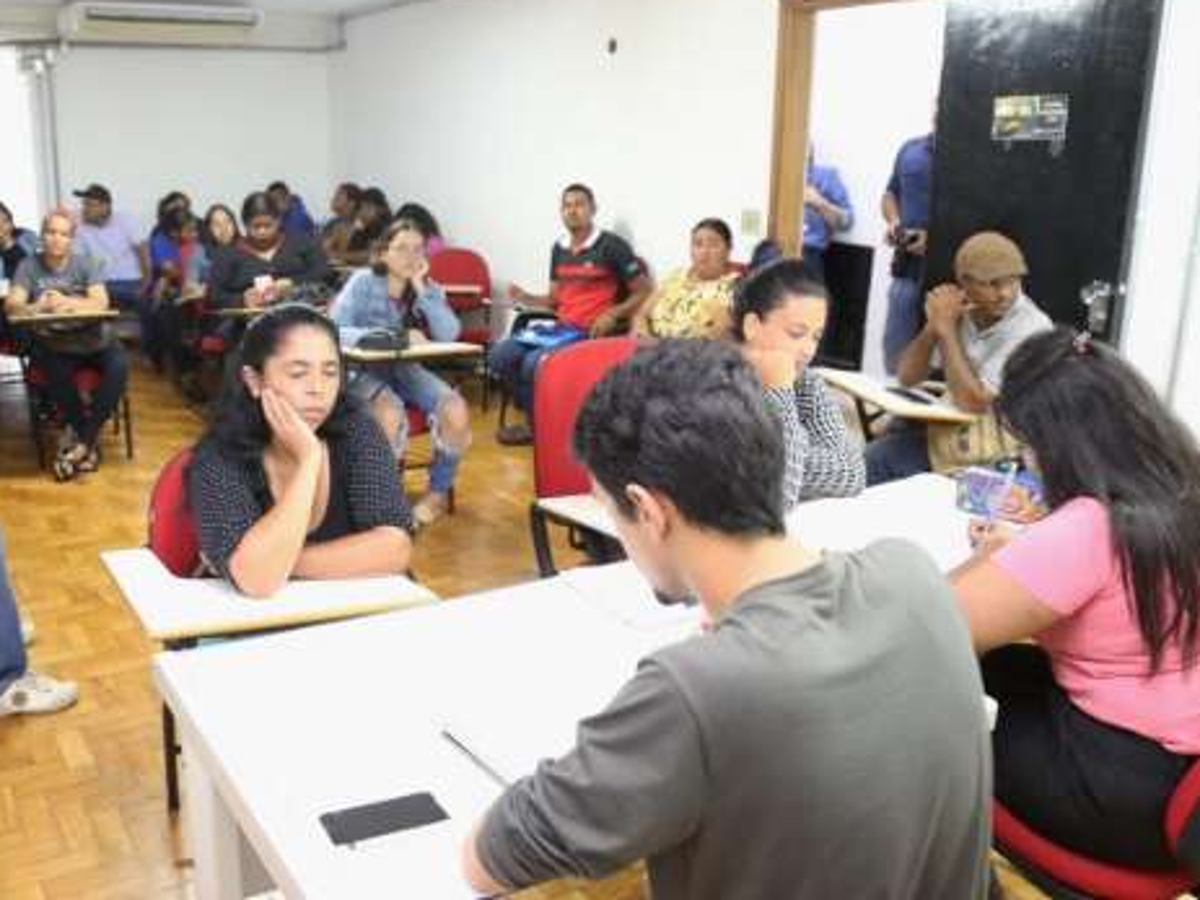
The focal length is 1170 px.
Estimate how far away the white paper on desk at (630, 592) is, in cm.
202.3
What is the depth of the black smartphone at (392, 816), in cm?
138.2
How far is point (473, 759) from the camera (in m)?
1.520
